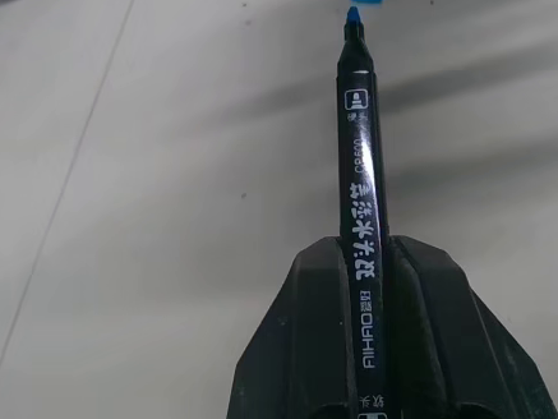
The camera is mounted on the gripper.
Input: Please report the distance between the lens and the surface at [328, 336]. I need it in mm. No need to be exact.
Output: From the viewpoint of this photo, the surface at [328, 336] is 67 mm away.
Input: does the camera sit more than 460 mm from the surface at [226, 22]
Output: No.
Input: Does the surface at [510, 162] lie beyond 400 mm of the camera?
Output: No.
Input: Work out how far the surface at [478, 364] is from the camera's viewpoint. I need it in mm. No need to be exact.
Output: The distance from the camera to the surface at [478, 364] is 62 mm.
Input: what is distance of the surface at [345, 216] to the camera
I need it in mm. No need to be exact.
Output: The surface at [345, 216] is at a depth of 96 mm.
